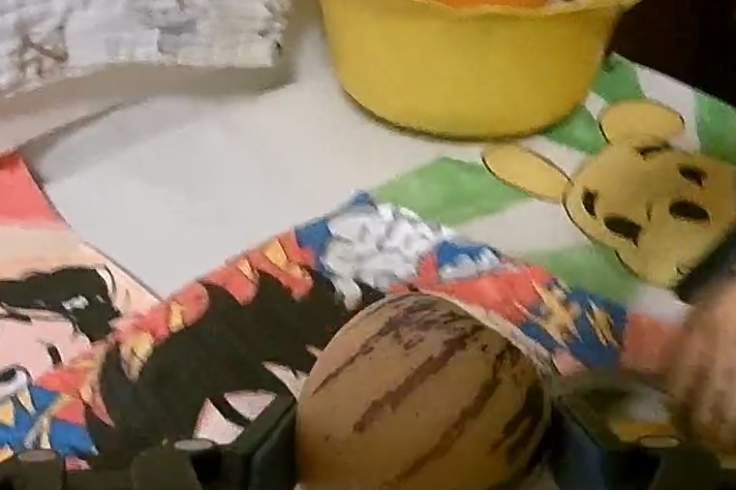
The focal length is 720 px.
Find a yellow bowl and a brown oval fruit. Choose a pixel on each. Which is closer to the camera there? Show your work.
Yellow bowl: pixel (443, 71), depth: about 38.3 cm
Brown oval fruit: pixel (420, 424), depth: about 13.5 cm
Comparison: 13.5 < 38.3
Closer: brown oval fruit
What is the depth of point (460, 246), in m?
0.336
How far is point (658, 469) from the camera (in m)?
0.100
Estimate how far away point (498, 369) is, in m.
0.142
